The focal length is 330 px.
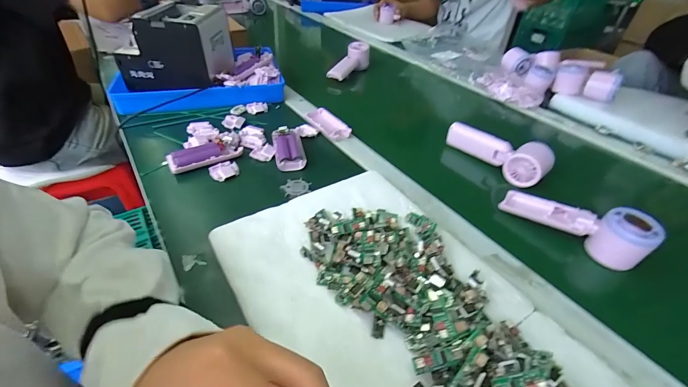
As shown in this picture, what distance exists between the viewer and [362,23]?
1.222 meters

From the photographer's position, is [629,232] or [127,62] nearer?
[629,232]

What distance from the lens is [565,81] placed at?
0.710m

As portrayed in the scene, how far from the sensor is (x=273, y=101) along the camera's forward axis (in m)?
0.665

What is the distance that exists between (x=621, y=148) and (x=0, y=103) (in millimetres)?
1323

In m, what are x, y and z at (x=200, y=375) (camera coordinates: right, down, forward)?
(-0.076, 0.097, 0.173)

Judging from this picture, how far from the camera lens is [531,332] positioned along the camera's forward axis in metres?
0.311

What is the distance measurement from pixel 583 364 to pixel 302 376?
0.872 feet

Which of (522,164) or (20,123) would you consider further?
(20,123)

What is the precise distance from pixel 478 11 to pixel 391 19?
0.310 m

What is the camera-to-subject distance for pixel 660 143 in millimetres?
593

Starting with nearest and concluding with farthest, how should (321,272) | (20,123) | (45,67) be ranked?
(321,272) < (45,67) < (20,123)

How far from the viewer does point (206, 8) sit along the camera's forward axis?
0.583 metres

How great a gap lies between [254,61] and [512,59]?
619 millimetres

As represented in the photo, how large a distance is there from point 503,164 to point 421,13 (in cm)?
107.5

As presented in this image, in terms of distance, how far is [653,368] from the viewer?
0.978 ft

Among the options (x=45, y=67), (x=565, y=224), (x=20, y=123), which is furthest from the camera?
(x=20, y=123)

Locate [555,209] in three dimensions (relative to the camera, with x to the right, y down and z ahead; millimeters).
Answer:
(285, 21, 439)

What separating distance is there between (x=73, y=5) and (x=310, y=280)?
726 millimetres

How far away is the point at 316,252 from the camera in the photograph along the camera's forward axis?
0.353 meters

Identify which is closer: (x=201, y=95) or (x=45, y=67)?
(x=201, y=95)

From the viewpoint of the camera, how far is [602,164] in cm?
73.4

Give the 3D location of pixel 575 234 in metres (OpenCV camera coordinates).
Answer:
(0.289, 0.051, 0.408)
